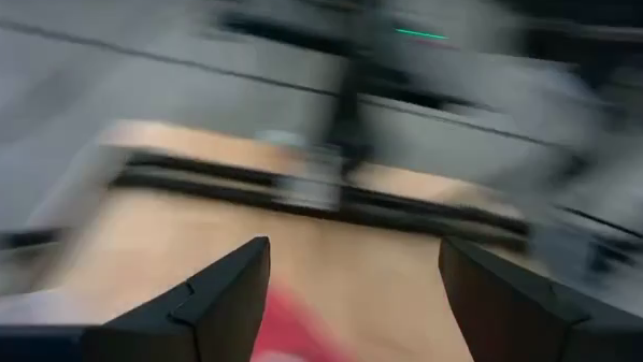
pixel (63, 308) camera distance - 40 cm
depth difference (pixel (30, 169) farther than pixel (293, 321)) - 122 cm
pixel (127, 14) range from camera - 301 cm
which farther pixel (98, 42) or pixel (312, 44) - Pixel (98, 42)
